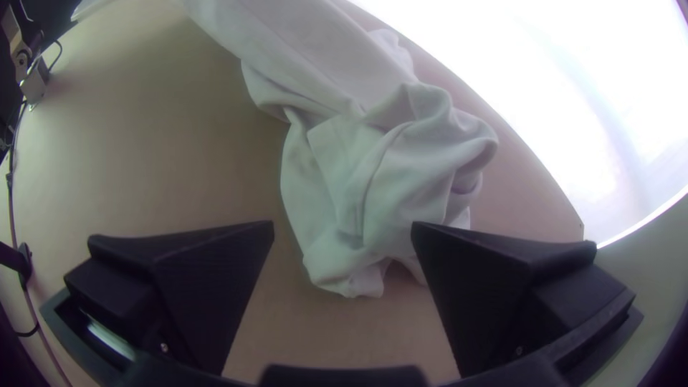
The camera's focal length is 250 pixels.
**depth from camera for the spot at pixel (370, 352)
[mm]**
The spot at pixel (370, 352) sits about 161 mm away.

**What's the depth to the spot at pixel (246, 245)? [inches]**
It's about 3.2 in away.

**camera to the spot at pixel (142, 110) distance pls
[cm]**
Maybe 21.3 cm.

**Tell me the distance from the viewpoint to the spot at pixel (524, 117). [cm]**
About 51.3 cm from the camera.

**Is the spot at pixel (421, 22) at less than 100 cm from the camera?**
Yes

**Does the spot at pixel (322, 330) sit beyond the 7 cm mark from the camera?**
Yes

